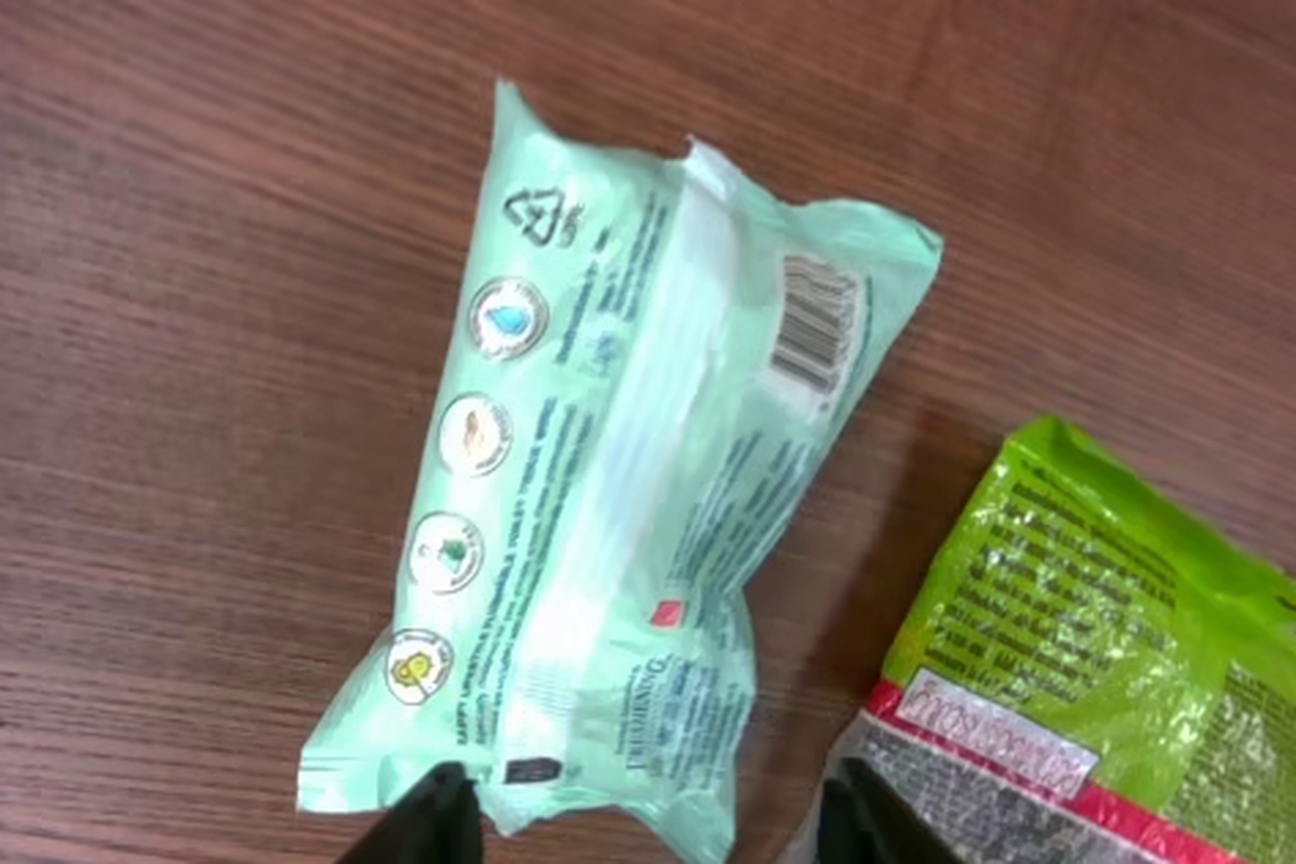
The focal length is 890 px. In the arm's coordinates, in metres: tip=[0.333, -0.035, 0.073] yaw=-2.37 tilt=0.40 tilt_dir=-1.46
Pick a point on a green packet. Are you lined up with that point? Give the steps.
Green packet: pixel (687, 310)
Spot straight below the gripper: (574, 662)
Error right in the image ≈ 0.018 m
Error up in the image ≈ 0.055 m
Image right, in the arm's axes = (cos(yaw), sin(yaw)) = (cos(-2.37), sin(-2.37)) = (-0.717, -0.697)
Image up, in the arm's axes = (-sin(yaw), cos(yaw)) = (0.697, -0.717)
Move = error right × image right + error up × image up = 0.018 × (-0.717, -0.697) + 0.055 × (0.697, -0.717) = (0.025, -0.052) m
New position = tip + move = (0.333, -0.035) + (0.025, -0.052) = (0.358, -0.087) m
Distance to move = √(0.025² + (-0.052)²) = 0.058 m
Lined up (within 0.02 m)? 0.058 ≥ 0.02, so no
